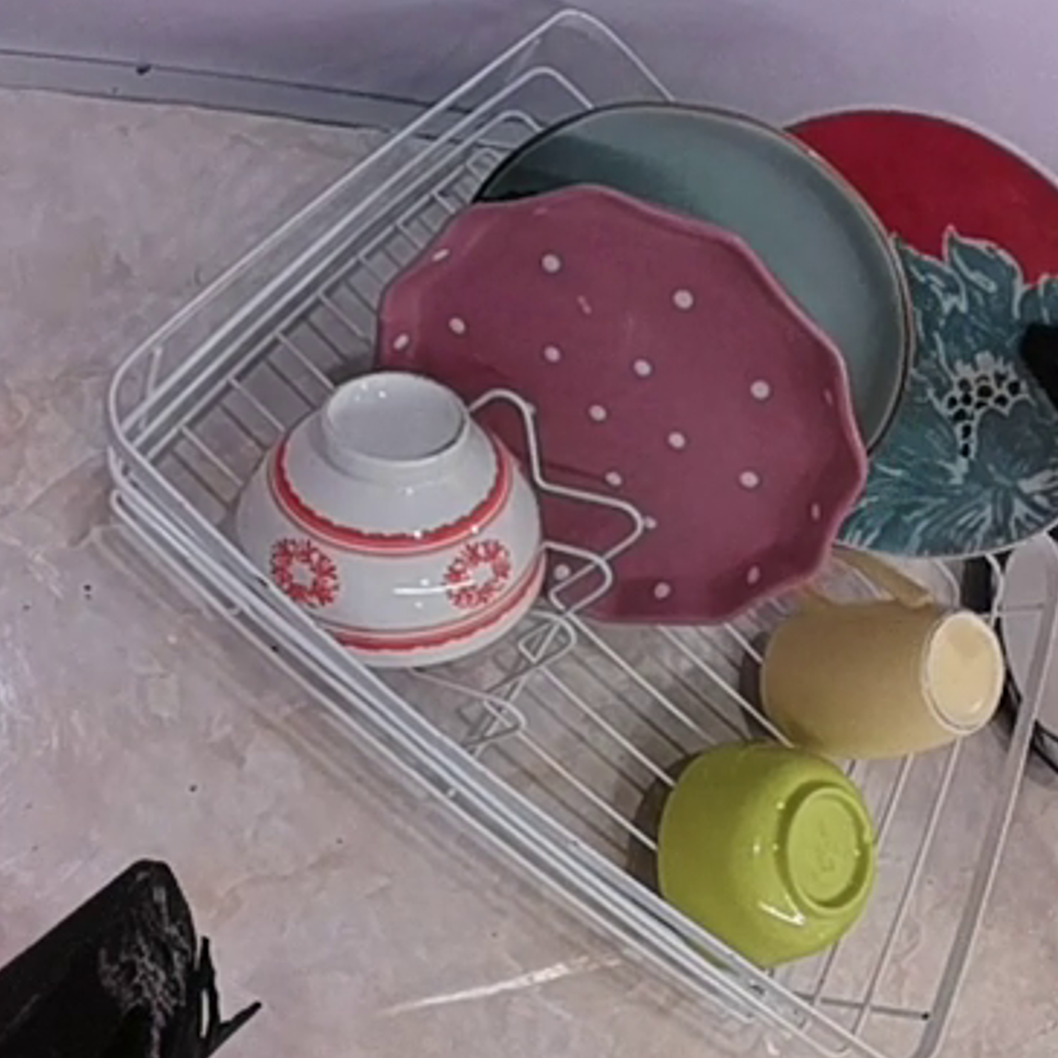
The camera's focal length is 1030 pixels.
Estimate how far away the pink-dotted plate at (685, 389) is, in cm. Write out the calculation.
True size ~ 18.7 cm
Edges: (479, 207), (801, 580)
Size in the image = sqrt((801 - 479)**2 + (580 - 207)**2) = 493 px
Distance = focal length * true size / size in the image = 1030 * 18.7 / 493 = 39.1 cm
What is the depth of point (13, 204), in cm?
37.5
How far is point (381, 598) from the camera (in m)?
0.309
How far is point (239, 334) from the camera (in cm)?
41.5
